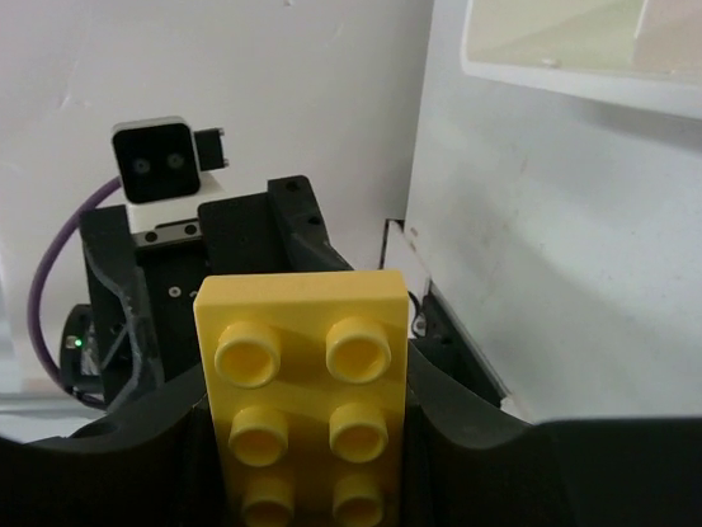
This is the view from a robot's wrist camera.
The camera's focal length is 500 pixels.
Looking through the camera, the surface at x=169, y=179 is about 27.2cm away.
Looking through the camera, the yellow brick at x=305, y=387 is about 7.9cm away.
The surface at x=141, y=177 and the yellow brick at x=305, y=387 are 22.3cm apart.
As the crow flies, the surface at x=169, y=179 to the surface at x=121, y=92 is 41.4cm.
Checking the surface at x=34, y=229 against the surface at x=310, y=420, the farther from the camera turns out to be the surface at x=34, y=229.
